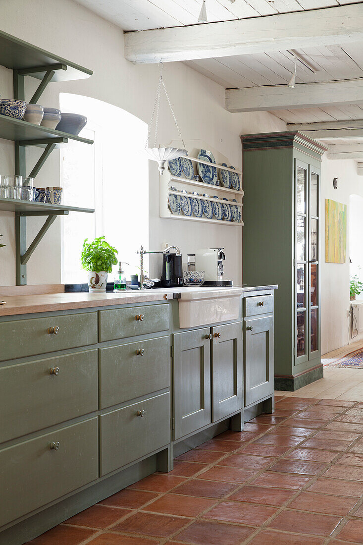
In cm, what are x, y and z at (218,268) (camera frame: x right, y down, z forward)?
(27, -3, 441)

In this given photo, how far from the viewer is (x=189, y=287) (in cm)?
415

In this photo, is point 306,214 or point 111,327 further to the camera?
point 306,214

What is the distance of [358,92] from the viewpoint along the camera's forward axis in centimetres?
509

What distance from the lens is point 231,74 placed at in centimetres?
494

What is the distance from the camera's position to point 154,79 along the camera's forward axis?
13.9ft

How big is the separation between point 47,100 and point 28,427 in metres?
1.79

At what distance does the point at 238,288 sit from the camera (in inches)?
150

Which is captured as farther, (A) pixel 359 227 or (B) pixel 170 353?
(A) pixel 359 227

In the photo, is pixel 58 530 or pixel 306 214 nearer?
pixel 58 530

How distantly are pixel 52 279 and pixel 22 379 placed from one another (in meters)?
1.17

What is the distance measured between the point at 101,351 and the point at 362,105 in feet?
14.9

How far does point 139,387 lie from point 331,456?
123cm

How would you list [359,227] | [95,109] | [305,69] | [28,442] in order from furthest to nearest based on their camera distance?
1. [359,227]
2. [305,69]
3. [95,109]
4. [28,442]

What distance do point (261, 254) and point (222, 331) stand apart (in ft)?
6.75

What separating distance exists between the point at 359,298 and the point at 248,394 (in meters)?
7.04

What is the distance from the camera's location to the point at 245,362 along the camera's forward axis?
395cm

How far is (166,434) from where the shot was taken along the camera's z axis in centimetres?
304

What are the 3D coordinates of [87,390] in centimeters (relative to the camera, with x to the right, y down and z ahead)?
(-38, 48, 245)

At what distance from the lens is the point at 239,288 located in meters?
3.83

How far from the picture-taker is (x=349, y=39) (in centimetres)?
349

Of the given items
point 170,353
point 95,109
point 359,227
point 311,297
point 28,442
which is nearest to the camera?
point 28,442

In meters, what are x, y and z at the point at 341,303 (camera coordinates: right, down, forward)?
(2.25, 0.43, 8.47)
